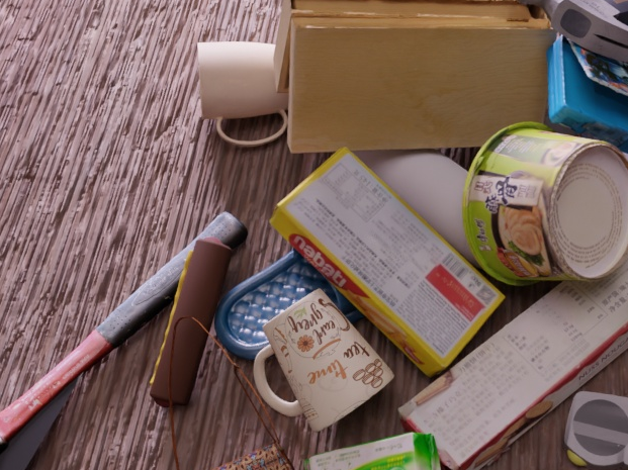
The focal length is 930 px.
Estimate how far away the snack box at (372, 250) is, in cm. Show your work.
Edge pixels: (304, 180), (470, 340)
True size ≈ 20.4 cm
Size in the image = √((470 - 304)² + (340 - 180)²) = 231 px
Depth = focal length × true size / size in the image = 930 × 20.4 / 231 = 82.1 cm
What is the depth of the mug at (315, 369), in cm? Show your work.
Edge pixels: (271, 319), (352, 412)
True size ≈ 10.5 cm
Size in the image = √((352 - 271)² + (412 - 319)²) = 123 px
Depth = focal length × true size / size in the image = 930 × 10.5 / 123 = 79.4 cm
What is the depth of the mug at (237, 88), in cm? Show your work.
Edge pixels: (242, 41), (242, 147)
True size ≈ 11.2 cm
Size in the image = 147 - 41 = 106 px
Depth = focal length × true size / size in the image = 930 × 11.2 / 106 = 98.3 cm
